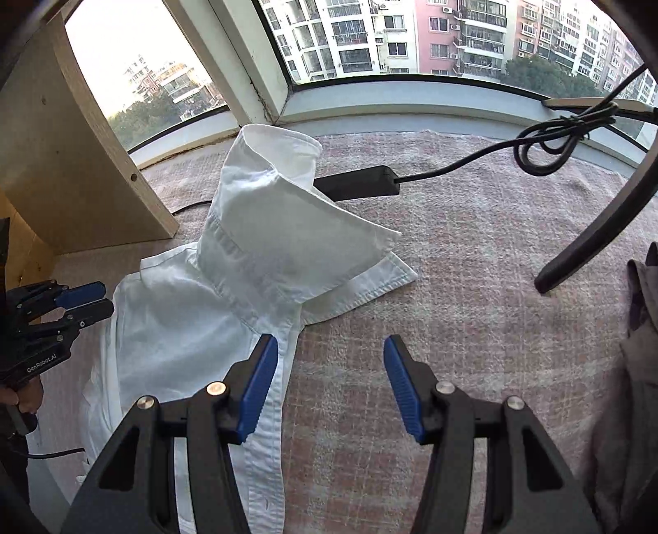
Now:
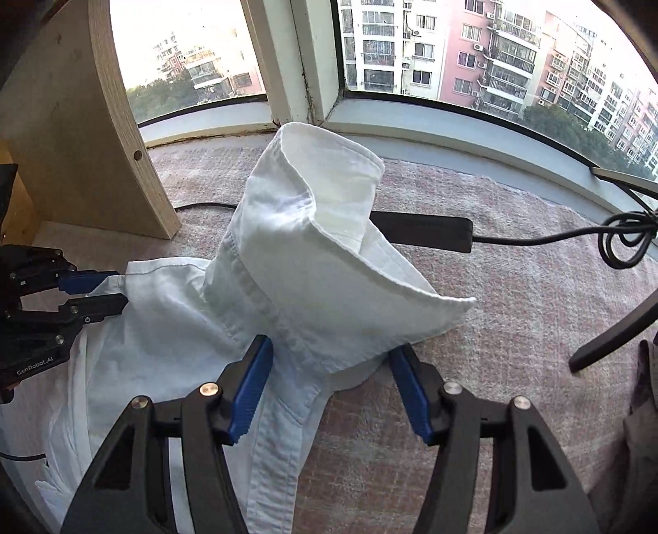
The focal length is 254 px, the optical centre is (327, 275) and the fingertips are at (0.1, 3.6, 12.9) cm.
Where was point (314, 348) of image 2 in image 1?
[285, 286]
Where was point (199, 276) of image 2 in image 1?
[193, 253]
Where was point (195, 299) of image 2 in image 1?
[192, 271]
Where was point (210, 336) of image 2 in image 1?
[206, 298]
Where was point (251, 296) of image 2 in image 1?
[231, 254]
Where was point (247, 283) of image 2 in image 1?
[228, 244]
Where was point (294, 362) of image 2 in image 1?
[270, 304]
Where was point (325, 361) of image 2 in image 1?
[294, 295]
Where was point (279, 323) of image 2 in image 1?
[254, 271]
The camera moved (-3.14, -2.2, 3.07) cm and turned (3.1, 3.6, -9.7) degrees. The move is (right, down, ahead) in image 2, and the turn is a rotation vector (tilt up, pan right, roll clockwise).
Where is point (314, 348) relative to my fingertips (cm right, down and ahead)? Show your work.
Same point in image 1: (285, 286)
Lens distortion: small
Without the rotation = (285, 286) rotated by (-3.1, -3.6, 9.7) degrees = (266, 291)
Shift in y = 291 - 348 = -57 px
Pixels from centre = 291 - 275 = 16 px
Depth = (focal length × move down - pixels from centre × move ahead) / shift = (254 × (-2.2) - 16 × 3.07) / (-57) = (-558.8 - 49.12) / (-57) = -607.92 / (-57) = 10.7 cm
Right of the camera = (x - centre x) × depth / focal length = (314 - 327) × 10.7 / 254 = -0.5 cm
Down from the camera = (y - centre y) × depth / focal length = (348 - 275) × 10.7 / 254 = 3.1 cm
From the fingertips = (right, down, depth) - fingertips = (-0.5, 3.1, 10.7) - (0.1, 3.6, 12.9) = (-0.6, -0.5, -2.2) cm
Would the fingertips close on that exact spot? yes
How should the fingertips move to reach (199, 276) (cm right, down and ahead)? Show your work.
Same point in image 1: (193, 253)
Lens distortion: too large to triangulate
Estimated depth ≈ 13.7 cm
Right of the camera ≈ -7.6 cm
Down from the camera ≈ 0.1 cm
From the fingertips = (right, down, depth) - fingertips = (-7.6, 0.1, 13.7) - (0.1, 3.6, 12.9) = (-7.7, -3.5, 0.8) cm
Would the fingertips close on that exact spot? no
